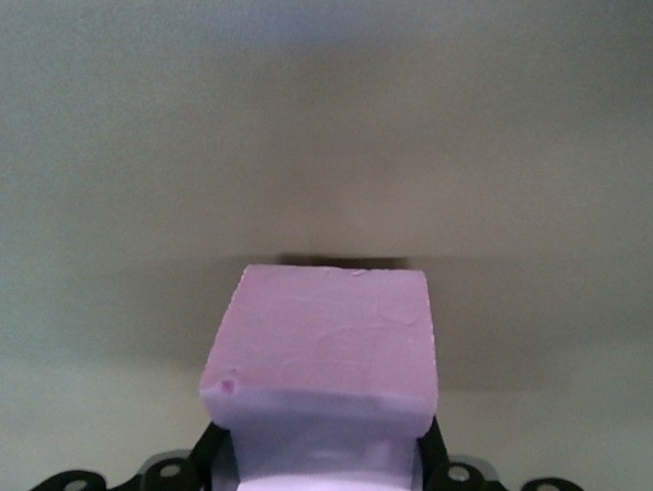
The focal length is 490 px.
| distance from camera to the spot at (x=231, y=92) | 15.2cm |
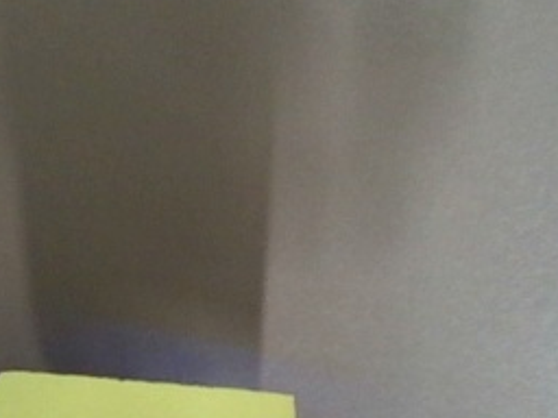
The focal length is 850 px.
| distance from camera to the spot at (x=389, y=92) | 20.6cm |
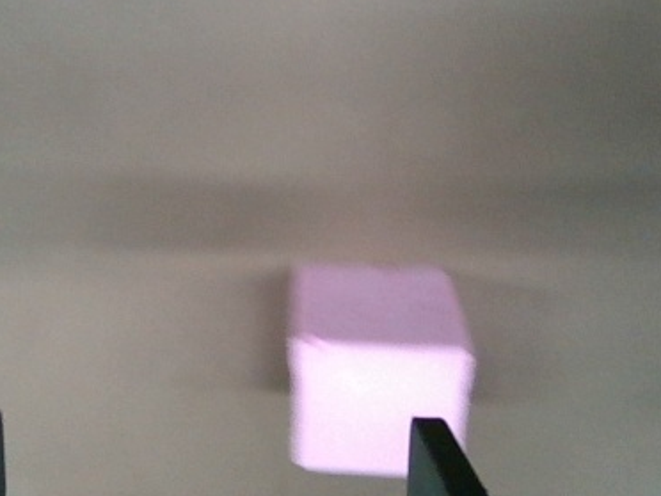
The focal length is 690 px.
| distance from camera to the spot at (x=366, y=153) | 27.1cm |
